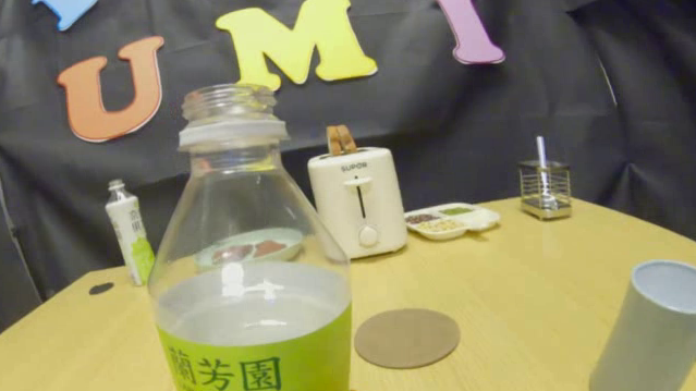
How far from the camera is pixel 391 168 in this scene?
1.589 ft

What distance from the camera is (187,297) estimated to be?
0.275 feet

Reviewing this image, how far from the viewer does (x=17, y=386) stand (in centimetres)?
18.9

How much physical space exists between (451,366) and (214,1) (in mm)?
965

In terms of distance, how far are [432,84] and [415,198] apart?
31.5 centimetres

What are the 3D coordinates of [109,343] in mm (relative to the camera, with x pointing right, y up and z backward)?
(-274, -191, -302)

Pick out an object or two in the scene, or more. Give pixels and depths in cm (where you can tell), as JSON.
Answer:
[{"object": "wooden table", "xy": [525, 294], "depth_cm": 32.0}, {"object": "white cup", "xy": [656, 338]}, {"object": "small tube", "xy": [131, 234], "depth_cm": 48.0}, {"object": "round brown coaster", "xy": [406, 338], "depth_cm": 27.4}, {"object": "straw", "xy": [546, 188], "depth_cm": 55.4}, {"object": "white toaster", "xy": [356, 202], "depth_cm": 47.4}]

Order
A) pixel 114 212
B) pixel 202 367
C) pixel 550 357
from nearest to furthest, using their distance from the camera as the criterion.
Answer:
1. pixel 202 367
2. pixel 550 357
3. pixel 114 212

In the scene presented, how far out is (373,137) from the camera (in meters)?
0.770

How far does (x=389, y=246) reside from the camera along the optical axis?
486 millimetres

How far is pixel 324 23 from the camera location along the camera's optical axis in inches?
29.73

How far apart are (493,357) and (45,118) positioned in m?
1.054

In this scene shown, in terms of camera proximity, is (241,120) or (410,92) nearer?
(241,120)

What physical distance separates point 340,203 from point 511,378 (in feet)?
1.093

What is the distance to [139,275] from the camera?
19.45 inches

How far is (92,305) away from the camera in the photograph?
43.4 cm

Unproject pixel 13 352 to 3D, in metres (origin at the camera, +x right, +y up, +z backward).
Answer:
(-0.449, -0.225, -0.261)

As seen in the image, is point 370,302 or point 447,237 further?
point 447,237
